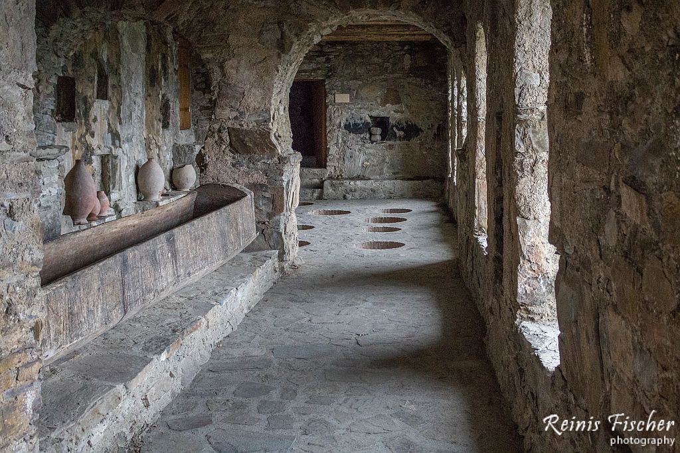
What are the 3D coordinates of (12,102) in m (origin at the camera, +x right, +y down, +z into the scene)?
(-0.97, -0.37, 1.86)

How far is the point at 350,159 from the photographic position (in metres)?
11.6

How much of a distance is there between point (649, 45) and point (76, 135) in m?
6.12

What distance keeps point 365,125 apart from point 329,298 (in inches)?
280

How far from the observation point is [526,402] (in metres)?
2.59

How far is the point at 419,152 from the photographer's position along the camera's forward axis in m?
11.5

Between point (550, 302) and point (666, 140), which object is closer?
point (666, 140)

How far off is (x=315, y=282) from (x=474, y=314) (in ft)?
4.87

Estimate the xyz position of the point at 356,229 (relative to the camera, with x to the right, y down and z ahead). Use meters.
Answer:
(0.21, 0.03, 7.89)

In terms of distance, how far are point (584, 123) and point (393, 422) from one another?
5.50 ft

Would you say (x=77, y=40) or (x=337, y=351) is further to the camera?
(x=77, y=40)

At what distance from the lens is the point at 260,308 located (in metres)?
4.64

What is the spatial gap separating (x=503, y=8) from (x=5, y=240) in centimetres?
250

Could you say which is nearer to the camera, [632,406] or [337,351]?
[632,406]

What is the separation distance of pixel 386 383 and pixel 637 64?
234 centimetres

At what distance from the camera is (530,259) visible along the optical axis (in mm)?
2869

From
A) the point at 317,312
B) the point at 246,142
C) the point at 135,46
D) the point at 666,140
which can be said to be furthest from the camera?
the point at 135,46

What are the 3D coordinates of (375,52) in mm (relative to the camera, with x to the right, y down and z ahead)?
(639, -3129, 11289)

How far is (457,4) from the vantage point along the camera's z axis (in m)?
4.95

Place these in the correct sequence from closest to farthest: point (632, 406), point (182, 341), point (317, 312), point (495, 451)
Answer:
point (632, 406), point (495, 451), point (182, 341), point (317, 312)

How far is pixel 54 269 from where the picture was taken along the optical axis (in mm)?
2883

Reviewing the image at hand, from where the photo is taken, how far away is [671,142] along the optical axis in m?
1.11

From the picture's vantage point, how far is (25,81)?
1.91 m
